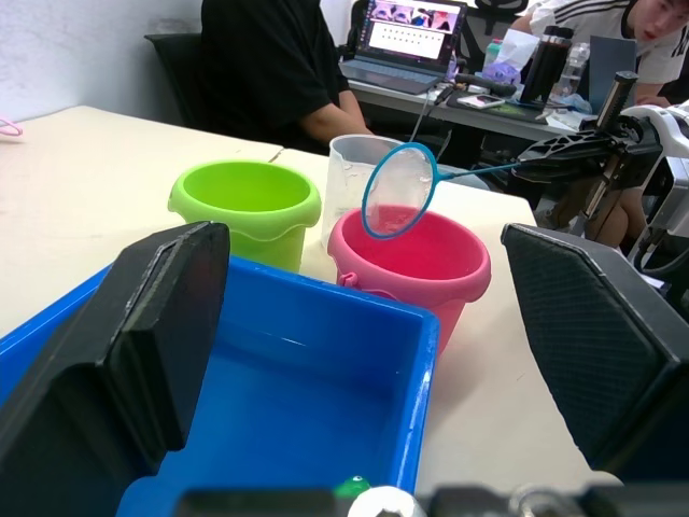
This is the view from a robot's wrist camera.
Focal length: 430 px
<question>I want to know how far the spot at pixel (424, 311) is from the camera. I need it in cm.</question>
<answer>The depth is 25.9 cm.</answer>
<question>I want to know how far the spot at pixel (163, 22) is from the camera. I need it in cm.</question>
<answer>The depth is 88.6 cm.</answer>
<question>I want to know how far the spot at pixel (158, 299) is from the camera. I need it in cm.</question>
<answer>The depth is 6.2 cm.</answer>
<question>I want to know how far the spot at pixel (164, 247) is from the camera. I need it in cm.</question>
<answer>The depth is 7.2 cm.</answer>
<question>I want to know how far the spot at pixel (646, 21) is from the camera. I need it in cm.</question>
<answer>The depth is 107.0 cm.</answer>
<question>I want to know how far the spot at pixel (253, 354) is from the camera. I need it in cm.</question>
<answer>The depth is 29.7 cm.</answer>
